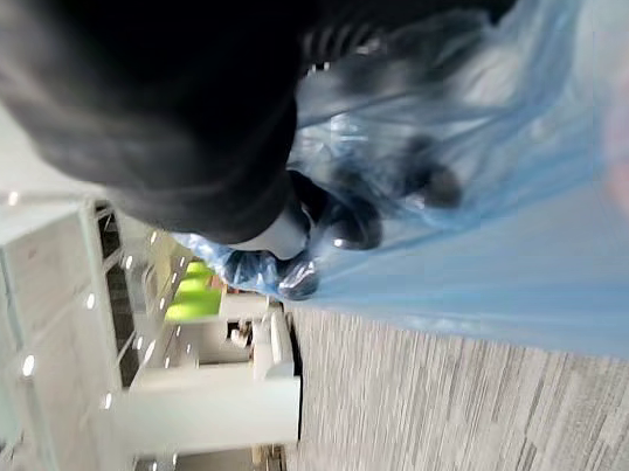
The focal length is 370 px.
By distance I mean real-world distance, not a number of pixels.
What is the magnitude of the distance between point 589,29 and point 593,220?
5.5 cm

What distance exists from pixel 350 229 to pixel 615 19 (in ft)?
0.305

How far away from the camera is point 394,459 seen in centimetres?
153.2

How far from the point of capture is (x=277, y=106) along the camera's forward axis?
54 mm

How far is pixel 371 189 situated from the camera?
11.9cm

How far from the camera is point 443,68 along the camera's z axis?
11.7 centimetres

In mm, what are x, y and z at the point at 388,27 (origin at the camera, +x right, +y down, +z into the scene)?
(17, -48, 91)

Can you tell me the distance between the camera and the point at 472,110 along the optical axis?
0.122 meters

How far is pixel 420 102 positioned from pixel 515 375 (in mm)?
1072

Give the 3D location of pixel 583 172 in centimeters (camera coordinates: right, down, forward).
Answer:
(8.1, -1.9, 12.3)

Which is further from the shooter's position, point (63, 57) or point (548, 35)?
point (548, 35)

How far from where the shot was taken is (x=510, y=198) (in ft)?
0.420

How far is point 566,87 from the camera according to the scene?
0.118 meters

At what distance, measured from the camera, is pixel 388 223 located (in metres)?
0.120

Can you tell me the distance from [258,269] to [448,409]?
1.328 m

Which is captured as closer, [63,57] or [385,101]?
[63,57]

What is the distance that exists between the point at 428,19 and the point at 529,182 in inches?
2.34

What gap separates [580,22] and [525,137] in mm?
32

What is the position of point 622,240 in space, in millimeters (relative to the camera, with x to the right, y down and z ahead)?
(93, 2, 122)

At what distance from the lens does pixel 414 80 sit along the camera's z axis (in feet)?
0.364

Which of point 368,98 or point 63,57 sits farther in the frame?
point 368,98

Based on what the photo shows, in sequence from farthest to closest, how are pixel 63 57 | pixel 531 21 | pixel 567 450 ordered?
pixel 567 450 > pixel 531 21 > pixel 63 57

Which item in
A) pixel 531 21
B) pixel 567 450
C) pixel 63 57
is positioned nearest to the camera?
pixel 63 57
